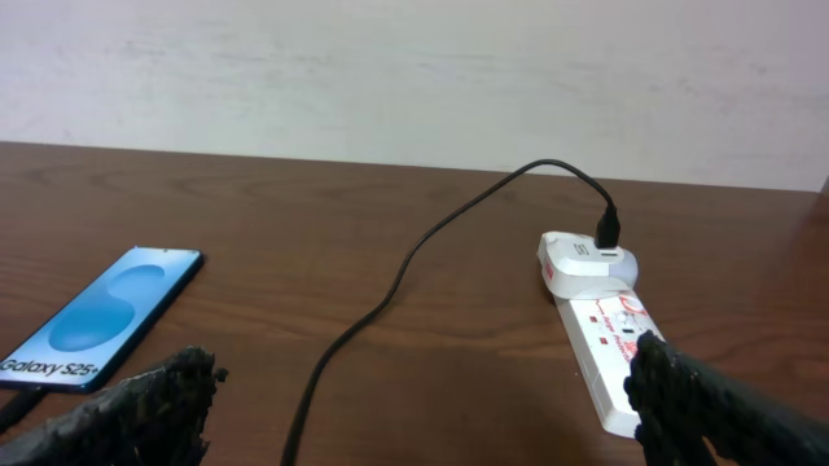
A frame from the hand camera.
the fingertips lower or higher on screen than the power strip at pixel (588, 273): lower
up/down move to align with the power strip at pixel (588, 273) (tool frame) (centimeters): down 10.0
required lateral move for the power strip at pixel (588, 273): right
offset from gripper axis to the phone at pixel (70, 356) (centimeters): left 23.6, down 12.8
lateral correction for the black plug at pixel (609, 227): right
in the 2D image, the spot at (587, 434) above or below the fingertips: below
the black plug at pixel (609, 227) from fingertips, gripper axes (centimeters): right 16.5, down 7.2, forward 25.1
